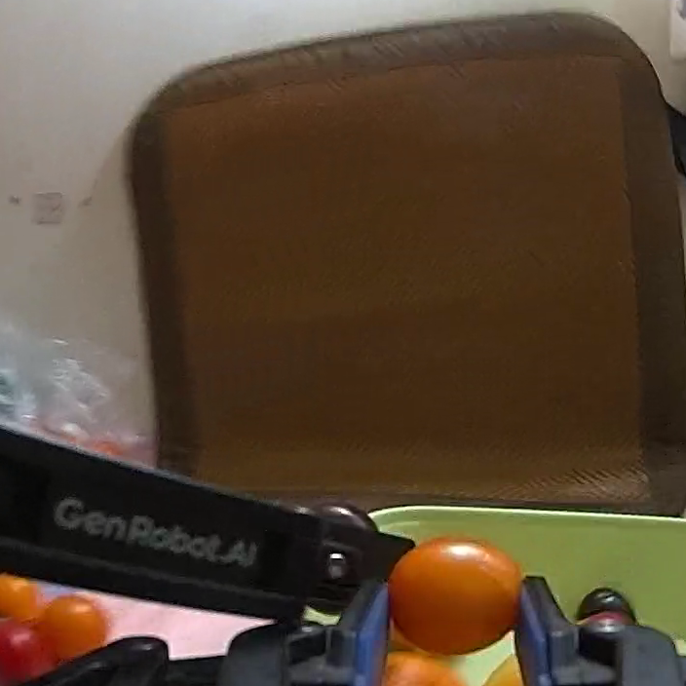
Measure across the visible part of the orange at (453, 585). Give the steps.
Actual size ≈ 2.3 cm
Opposite edges: (445, 653), (460, 537)
Apparent size = √((460 - 445)² + (653 - 537)²) = 117 px
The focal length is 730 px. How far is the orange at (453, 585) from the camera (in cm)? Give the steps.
Depth = focal length × actual size / apparent size = 730 × 2.3 / 117 = 14.4 cm
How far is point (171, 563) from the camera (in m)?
0.10
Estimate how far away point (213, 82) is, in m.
0.47
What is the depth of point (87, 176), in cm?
50.4
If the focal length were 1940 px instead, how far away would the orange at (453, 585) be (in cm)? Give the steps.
Depth = focal length × actual size / apparent size = 1940 × 2.3 / 117 = 38.1 cm
